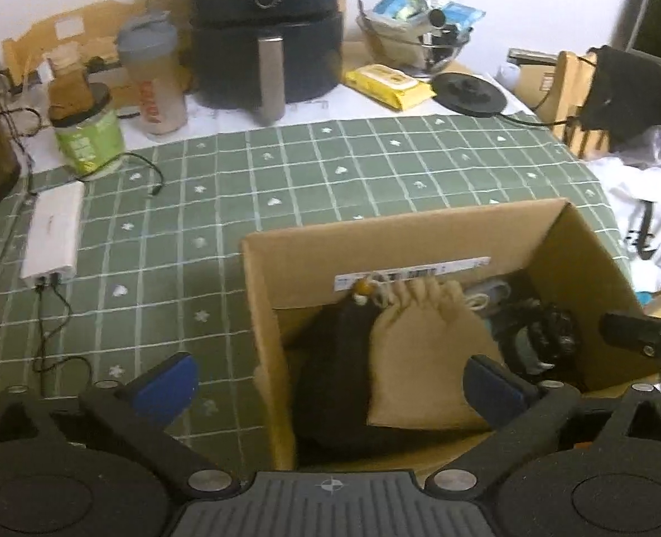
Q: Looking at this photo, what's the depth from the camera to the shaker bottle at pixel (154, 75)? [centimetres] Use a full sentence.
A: From the viewpoint of this photo, the shaker bottle at pixel (154, 75) is 49.9 centimetres away.
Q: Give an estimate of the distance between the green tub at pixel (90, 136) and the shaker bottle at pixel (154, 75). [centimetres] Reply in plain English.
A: Straight-line distance, the green tub at pixel (90, 136) to the shaker bottle at pixel (154, 75): 12.4 centimetres.
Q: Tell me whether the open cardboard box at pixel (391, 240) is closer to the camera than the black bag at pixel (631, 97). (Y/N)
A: Y.
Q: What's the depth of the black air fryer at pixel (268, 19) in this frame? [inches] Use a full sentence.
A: Seen from the camera, the black air fryer at pixel (268, 19) lies at a depth of 21.5 inches.
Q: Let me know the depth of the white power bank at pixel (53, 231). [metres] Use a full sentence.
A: Looking through the camera, the white power bank at pixel (53, 231) is about 0.450 metres away.
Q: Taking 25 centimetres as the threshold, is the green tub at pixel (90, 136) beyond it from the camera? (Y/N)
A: Y.
